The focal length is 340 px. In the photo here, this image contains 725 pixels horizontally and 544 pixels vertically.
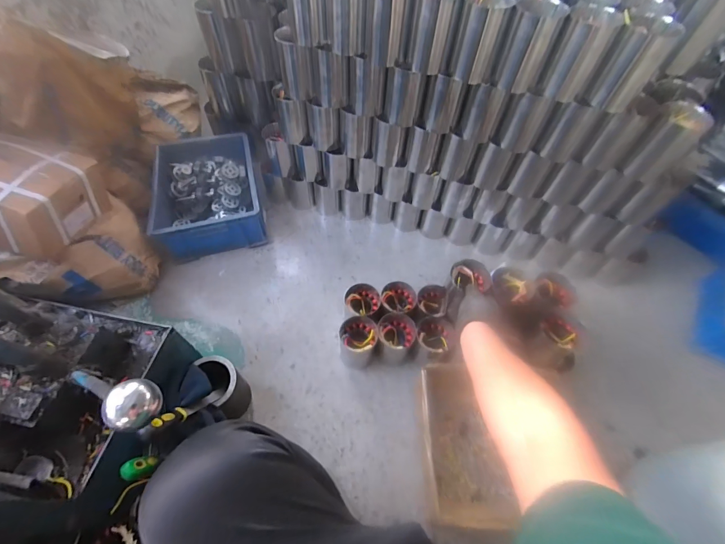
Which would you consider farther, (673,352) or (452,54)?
(673,352)

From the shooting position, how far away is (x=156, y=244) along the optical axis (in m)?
1.022

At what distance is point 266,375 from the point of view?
2.824 feet

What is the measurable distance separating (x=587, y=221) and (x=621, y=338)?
372 mm

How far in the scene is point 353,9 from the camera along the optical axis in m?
0.673

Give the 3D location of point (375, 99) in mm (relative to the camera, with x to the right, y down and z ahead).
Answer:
(30, -406, 809)

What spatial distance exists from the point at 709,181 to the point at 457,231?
728 millimetres

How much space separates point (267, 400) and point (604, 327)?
97.7 centimetres

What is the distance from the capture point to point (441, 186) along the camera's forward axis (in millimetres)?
944

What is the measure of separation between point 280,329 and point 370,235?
1.357 feet

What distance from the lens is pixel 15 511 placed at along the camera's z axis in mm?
411

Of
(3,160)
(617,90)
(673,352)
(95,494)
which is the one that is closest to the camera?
(95,494)

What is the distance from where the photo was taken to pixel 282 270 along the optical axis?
1.033m

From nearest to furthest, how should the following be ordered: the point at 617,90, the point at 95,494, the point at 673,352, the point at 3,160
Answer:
the point at 95,494 < the point at 617,90 < the point at 3,160 < the point at 673,352

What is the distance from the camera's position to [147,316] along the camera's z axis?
924 mm

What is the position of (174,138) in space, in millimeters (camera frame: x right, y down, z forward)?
(-602, -429, 1099)

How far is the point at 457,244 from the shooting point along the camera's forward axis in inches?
43.89

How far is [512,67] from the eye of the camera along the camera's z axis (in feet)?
2.165

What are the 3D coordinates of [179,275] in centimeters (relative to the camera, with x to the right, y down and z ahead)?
(-53.7, 1.1, 100.7)

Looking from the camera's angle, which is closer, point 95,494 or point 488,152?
point 95,494

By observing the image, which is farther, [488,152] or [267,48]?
[267,48]

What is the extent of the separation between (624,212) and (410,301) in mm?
568

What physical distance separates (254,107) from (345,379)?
0.889 m
